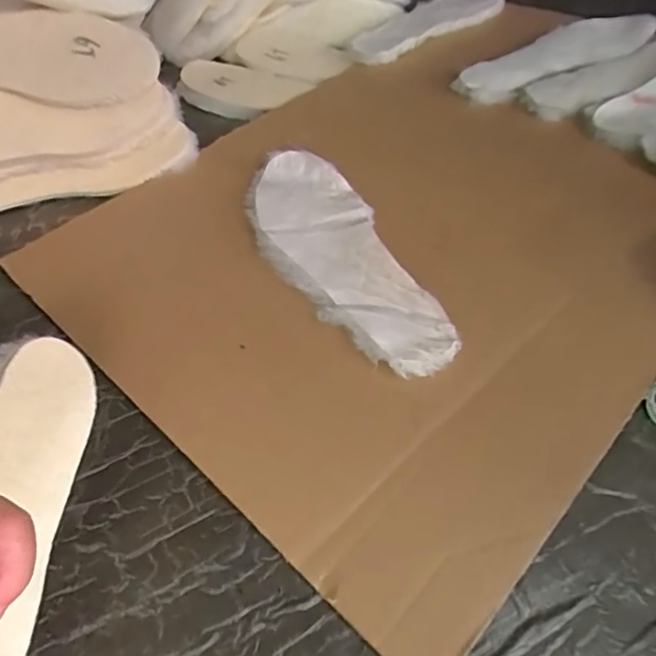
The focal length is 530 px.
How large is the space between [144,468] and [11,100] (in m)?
0.411

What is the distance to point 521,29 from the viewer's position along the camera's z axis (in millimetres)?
732

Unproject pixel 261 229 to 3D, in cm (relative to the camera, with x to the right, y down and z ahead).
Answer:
(-6.1, -9.0, 48.5)

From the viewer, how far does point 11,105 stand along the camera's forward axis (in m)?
0.532

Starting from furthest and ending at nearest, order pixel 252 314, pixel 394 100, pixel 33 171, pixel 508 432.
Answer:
pixel 394 100 → pixel 33 171 → pixel 252 314 → pixel 508 432

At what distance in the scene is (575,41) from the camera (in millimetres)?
678

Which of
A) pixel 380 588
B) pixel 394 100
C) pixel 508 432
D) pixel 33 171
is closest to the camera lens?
pixel 380 588

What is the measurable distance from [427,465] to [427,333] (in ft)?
0.320

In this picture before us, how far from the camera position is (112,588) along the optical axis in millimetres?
313

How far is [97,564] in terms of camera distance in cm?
32.2

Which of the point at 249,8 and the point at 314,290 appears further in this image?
the point at 249,8

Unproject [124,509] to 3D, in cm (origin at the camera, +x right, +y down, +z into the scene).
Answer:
(-13.0, 11.6, 34.5)

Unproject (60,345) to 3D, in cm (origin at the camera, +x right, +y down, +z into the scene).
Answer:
(-15.5, 1.0, 31.2)

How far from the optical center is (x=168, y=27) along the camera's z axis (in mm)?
769

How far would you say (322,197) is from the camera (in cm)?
51.0

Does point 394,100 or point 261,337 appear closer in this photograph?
point 261,337

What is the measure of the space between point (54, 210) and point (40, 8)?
195mm

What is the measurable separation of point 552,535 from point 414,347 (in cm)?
14.6

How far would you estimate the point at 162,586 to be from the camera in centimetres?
31.2

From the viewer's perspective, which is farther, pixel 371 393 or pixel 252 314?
pixel 252 314

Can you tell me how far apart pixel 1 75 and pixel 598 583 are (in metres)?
0.656

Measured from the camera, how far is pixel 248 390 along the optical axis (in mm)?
397

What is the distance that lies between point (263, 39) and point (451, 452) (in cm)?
67.5
